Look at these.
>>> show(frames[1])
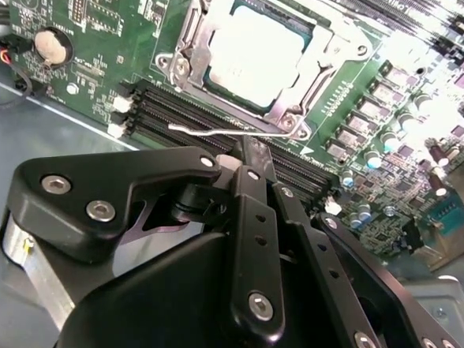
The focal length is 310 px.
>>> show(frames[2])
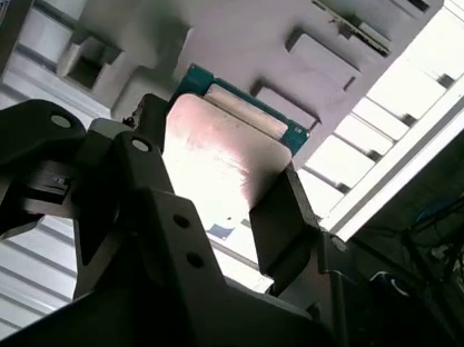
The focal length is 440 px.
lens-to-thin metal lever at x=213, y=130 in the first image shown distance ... 0.203 m
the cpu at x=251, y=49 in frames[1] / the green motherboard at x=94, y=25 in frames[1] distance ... 0.094 m
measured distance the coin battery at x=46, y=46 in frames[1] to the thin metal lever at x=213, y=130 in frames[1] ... 0.114 m
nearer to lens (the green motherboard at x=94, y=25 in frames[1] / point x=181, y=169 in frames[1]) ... point x=181, y=169 in frames[1]
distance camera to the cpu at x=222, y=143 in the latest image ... 0.145 m
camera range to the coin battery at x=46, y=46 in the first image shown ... 0.187 m
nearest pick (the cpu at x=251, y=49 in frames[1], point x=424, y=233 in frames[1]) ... the cpu at x=251, y=49 in frames[1]
